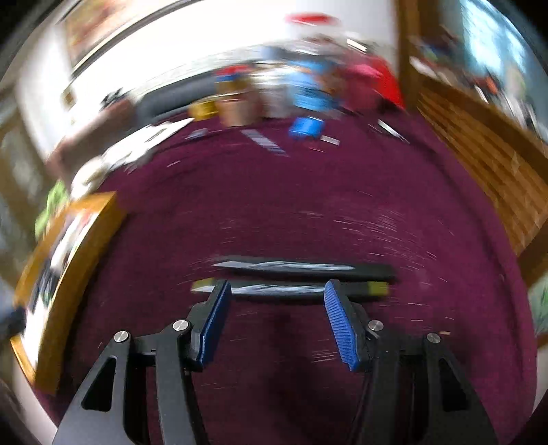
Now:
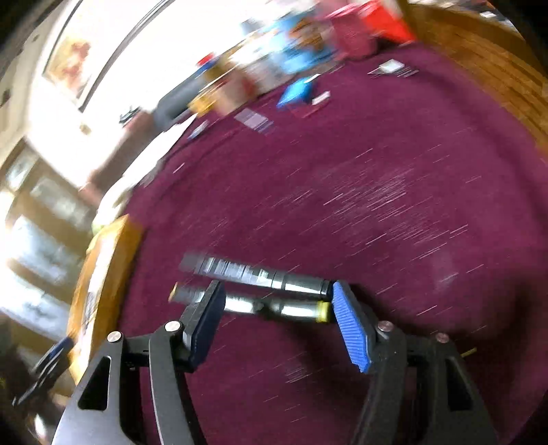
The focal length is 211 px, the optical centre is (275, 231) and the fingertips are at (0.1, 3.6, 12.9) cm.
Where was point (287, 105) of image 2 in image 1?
[298, 136]
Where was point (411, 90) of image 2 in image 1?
[401, 150]
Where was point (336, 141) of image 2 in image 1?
[342, 177]
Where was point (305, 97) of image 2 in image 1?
[316, 133]
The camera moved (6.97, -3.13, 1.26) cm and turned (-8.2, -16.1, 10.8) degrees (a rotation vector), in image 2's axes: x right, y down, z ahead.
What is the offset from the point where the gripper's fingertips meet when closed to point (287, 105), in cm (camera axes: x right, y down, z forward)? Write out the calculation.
In image 1: (298, 136)
Lens distortion: large, but it mostly cancels out here
Without the rotation = (298, 136) rotated by (8.2, 16.1, -10.8) degrees = (341, 80)
Disparity in x = 341 − 287 = 54 px
Pixels from centre = 341 − 275 = 66 px
Depth = (focal length × move right − pixels from centre × move ahead) / disparity = (211 × 6.97 − 66 × 1.26) / 54 = (1470.67 − 83.16) / 54 = 1387.51 / 54 = 25.7 cm
Right of the camera ≈ 1.7 cm
Down from the camera ≈ -17.6 cm
From the fingertips = (right, down, depth) − fingertips = (1.7, -17.6, 25.7) − (0.1, 3.6, 12.9) = (1.6, -21.2, 12.8) cm
Between the fingers? no
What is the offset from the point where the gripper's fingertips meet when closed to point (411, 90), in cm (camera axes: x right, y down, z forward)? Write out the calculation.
In image 1: (401, 150)
Lens distortion: too large to triangulate
Depth ≈ 17.3 cm
Right of the camera ≈ 16.7 cm
Down from the camera ≈ -17.2 cm
From the fingertips = (right, down, depth) − fingertips = (16.7, -17.2, 17.3) − (0.1, 3.6, 12.9) = (16.6, -20.8, 4.4) cm
Between the fingers? no
